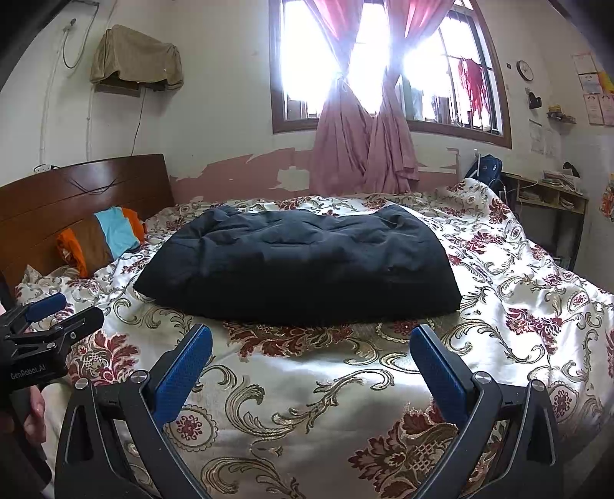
farther target (the surface at (x=463, y=171), the dark navy padded garment @ (x=299, y=265)):
surface at (x=463, y=171)
the surface at (x=251, y=150) depth estimate (millimeters):
1494
measured depth of the surface at (x=358, y=352) (millimeters):
262
depth of the surface at (x=160, y=160) (millimeters):
1439
